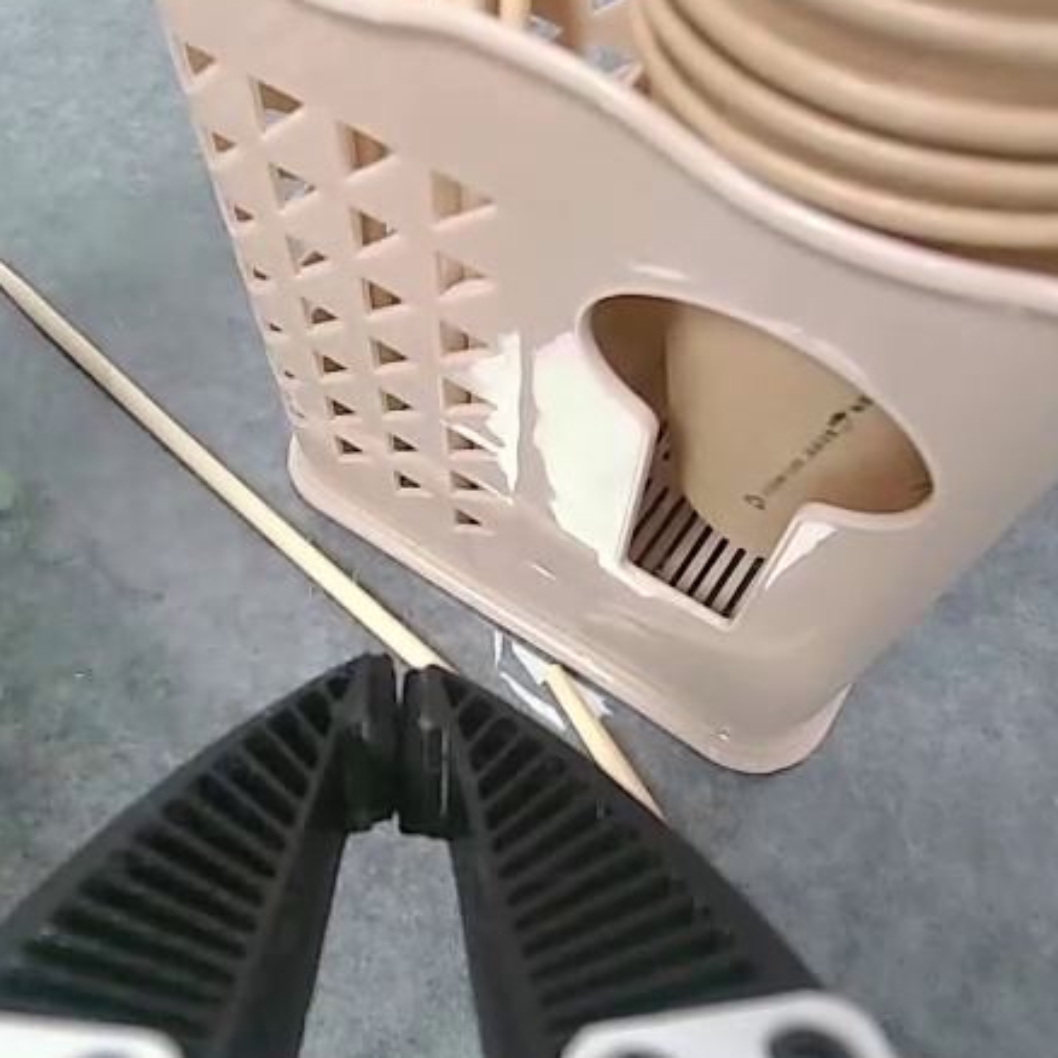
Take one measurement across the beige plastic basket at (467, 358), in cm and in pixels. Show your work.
Real size: about 13.2 cm
Opposite edges: (174, 49), (994, 537)
Size in pixels = sqrt((994 - 174)^2 + (537 - 49)^2) = 954 px
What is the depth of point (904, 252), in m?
0.103
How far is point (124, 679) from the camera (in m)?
0.250
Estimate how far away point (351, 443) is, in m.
0.239
